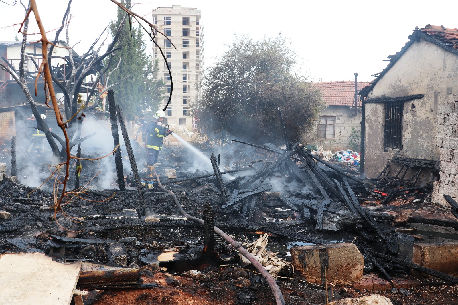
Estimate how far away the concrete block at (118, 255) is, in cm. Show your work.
Opposite edges: (118, 242), (118, 264)
Actual size ≈ 29.2 cm
Size in the image = 264 - 242 = 22 px
Focal length ≈ 300 px
Distance = focal length * actual size / size in the image = 300 * 29.2 / 22 = 398.2 cm
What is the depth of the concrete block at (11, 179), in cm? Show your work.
Opposite edges: (5, 179), (17, 179)
Actual size ≈ 32.7 cm
Size in the image = 17 - 5 = 12 px
Distance = focal length * actual size / size in the image = 300 * 32.7 / 12 = 817.5 cm
